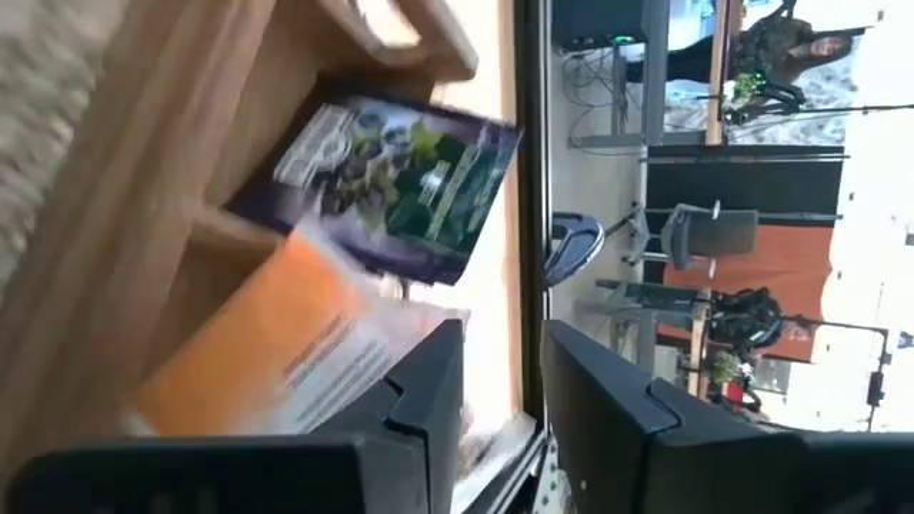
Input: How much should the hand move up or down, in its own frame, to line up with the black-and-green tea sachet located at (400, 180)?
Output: It's 0.028m up in the gripper's frame.
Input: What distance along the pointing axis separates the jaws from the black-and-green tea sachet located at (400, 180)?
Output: Looks like 0.045m.
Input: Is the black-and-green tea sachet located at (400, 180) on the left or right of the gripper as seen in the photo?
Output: Easy: left.
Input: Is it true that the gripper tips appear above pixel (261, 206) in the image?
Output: No.
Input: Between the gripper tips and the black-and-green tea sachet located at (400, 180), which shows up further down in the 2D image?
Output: In the 2D image, the gripper tips appear further down.
